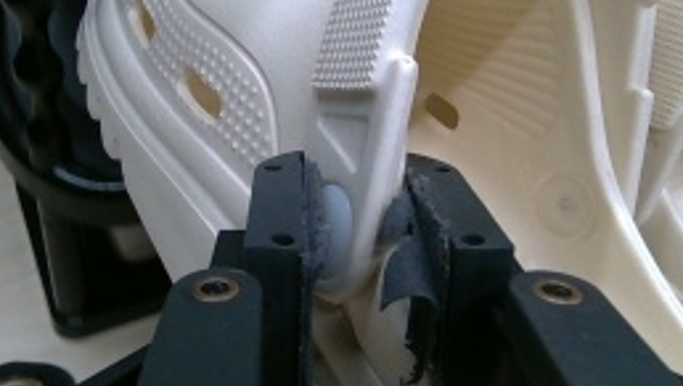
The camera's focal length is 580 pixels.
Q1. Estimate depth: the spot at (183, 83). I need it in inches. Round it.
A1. Close to 5 inches.

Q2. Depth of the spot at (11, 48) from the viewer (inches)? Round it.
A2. 9 inches.

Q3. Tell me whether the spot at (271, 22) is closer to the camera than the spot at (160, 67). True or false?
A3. true

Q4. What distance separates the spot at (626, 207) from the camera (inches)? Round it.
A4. It's about 6 inches away.

